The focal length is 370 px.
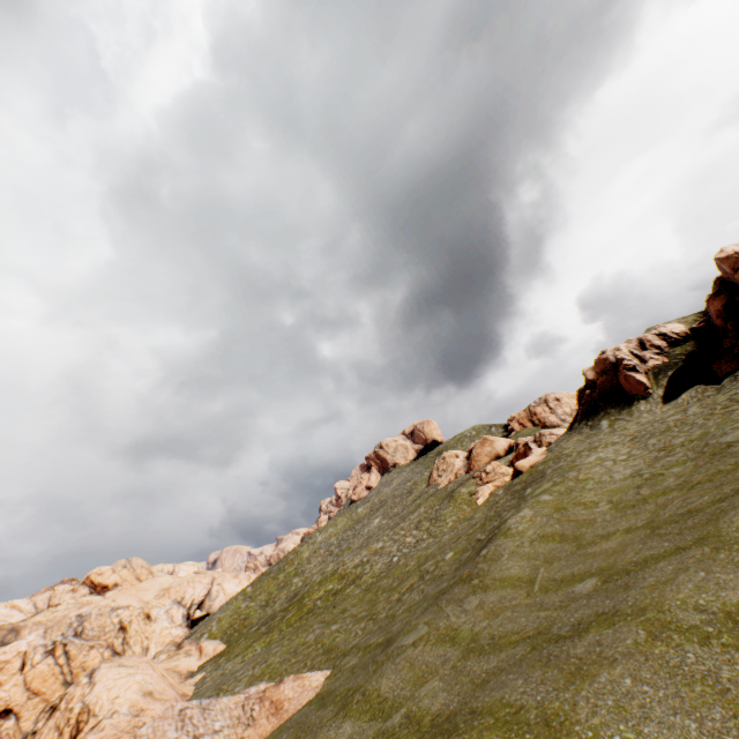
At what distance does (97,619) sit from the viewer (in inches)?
2424

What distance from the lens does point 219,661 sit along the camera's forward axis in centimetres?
4203

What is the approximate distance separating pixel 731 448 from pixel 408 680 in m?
14.7

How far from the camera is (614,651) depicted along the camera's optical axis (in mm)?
6145

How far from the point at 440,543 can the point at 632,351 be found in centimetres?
2506

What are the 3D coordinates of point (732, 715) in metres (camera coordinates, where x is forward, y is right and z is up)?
(4.34, 4.27, -4.06)

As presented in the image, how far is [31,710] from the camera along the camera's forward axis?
51.6 m

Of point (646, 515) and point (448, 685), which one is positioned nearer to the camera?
point (448, 685)

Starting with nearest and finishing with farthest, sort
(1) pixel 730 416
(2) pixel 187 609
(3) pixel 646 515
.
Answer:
(3) pixel 646 515, (1) pixel 730 416, (2) pixel 187 609

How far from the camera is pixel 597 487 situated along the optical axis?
740 inches

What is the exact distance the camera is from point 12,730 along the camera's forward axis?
1937 inches

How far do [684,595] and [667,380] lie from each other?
90.3 feet

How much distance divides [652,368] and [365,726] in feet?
107

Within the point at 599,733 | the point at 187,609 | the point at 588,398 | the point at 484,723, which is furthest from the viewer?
the point at 187,609

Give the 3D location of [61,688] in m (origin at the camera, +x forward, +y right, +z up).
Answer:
(54.00, -44.97, -46.66)

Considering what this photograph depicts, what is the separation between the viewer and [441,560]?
88.5ft

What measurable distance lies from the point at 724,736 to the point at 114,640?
82799 mm

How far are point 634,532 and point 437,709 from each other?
8494mm

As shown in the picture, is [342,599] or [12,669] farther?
[12,669]

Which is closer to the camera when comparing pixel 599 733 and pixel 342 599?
pixel 599 733

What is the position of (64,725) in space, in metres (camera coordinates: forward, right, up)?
(25.72, -21.26, -24.79)

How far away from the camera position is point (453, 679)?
938 cm

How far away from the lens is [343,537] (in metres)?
78.1
